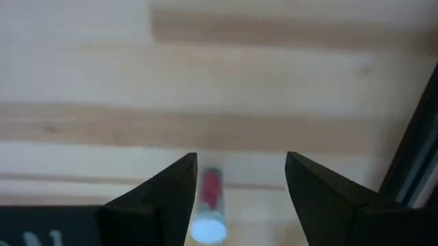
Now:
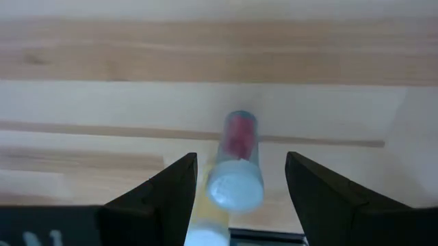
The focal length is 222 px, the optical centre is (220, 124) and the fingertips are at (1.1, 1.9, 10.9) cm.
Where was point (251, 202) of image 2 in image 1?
[218, 239]
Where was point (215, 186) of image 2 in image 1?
[194, 227]
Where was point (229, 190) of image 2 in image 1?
[203, 230]
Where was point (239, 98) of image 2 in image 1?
[211, 158]
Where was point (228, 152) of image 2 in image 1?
[203, 202]
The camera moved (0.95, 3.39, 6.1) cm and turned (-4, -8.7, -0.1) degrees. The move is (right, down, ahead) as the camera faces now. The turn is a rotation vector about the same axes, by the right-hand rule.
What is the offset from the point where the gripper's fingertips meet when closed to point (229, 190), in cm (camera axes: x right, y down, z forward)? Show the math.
Match in image 1: (203, 230)
Lens distortion: small
Corrected for the turn = (203, 230) rotated by (4, 8.7, 0.1) degrees = (237, 212)
Shift in y = 212 - 190 = 22 px
Pixels from centre = 212 - 124 = 88 px
Depth = (focal length · move down - pixels from centre · move ahead) / shift = (222 · 3.39 - 88 · 6.1) / 22 = (752.58 - 536.8) / 22 = 215.78 / 22 = 9.8 cm
Right of the camera = (x - centre x) · depth / focal length = (229 - 220) · 9.8 / 222 = 0.4 cm
Down from the camera = (y - centre y) · depth / focal length = (190 - 124) · 9.8 / 222 = 2.9 cm
Offset = (right, down, depth) - fingertips = (0.4, 2.9, 9.8) - (1.1, 1.9, 10.9) = (-0.7, 1.0, -1.1) cm
Between the fingers? yes
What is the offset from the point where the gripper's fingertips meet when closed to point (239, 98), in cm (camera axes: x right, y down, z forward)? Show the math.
Match in image 1: (211, 158)
Lens distortion: small
Corrected for the turn = (211, 158) rotated by (4, 8.7, 0.1) degrees = (245, 142)
Shift in y = 142 - 98 = 44 px
Pixels from centre = 142 - 124 = 18 px
Depth = (focal length · move down - pixels from centre · move ahead) / shift = (222 · 3.39 - 18 · 6.1) / 44 = (752.58 - 109.8) / 44 = 642.78 / 44 = 14.6 cm
Right of the camera = (x - centre x) · depth / focal length = (239 - 220) · 14.6 / 222 = 1.2 cm
Down from the camera = (y - centre y) · depth / focal length = (98 - 124) · 14.6 / 222 = -1.7 cm
Offset = (right, down, depth) - fingertips = (1.2, -1.7, 14.6) - (1.1, 1.9, 10.9) = (0.1, -3.6, 3.7) cm
Between the fingers? no
